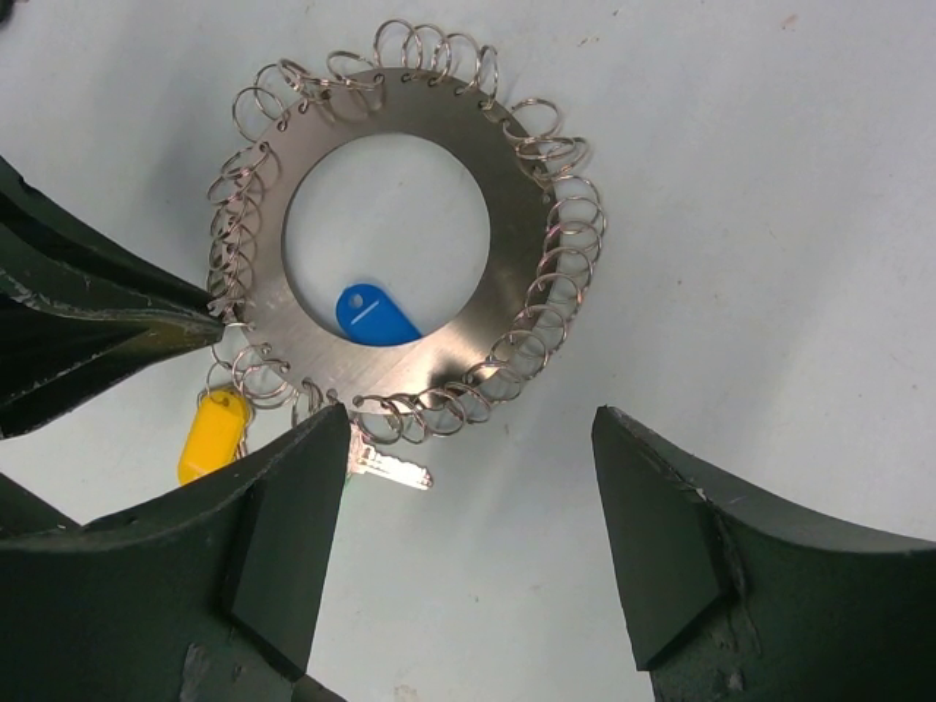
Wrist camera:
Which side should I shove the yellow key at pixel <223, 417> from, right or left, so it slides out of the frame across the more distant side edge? Left
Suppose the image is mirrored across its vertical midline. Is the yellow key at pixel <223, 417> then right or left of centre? Right
